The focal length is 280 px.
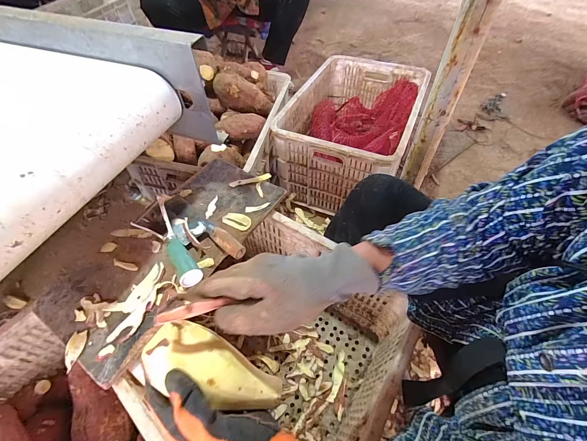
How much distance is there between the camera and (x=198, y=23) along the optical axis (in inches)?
46.09

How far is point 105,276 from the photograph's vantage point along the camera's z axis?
494mm

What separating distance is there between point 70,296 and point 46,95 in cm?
32.7

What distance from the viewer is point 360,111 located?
1119 mm

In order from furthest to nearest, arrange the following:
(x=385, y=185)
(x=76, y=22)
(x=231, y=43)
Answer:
(x=231, y=43), (x=76, y=22), (x=385, y=185)

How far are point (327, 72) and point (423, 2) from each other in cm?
178.3

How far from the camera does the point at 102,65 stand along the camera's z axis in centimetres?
51.6

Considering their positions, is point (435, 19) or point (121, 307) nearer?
point (121, 307)

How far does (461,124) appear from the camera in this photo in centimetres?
120.5

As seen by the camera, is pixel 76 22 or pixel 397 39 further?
pixel 397 39

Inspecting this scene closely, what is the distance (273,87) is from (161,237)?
0.725m

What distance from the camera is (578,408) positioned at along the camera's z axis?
0.624 ft

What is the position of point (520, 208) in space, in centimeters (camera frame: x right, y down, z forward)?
(20.7, -1.1, 25.5)

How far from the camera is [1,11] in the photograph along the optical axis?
21.65 inches

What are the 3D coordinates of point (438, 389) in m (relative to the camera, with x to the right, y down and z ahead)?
(0.186, 0.216, 0.358)

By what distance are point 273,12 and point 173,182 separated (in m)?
0.987

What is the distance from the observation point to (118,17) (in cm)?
139.5

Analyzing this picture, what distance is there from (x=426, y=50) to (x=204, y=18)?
123.6cm

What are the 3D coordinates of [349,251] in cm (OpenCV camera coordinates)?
(5.9, 3.3, 29.2)

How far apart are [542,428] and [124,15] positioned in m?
2.008

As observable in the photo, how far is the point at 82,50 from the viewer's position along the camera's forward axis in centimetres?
54.1

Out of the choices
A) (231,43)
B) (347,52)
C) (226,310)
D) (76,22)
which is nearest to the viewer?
(226,310)

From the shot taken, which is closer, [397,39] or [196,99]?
[196,99]
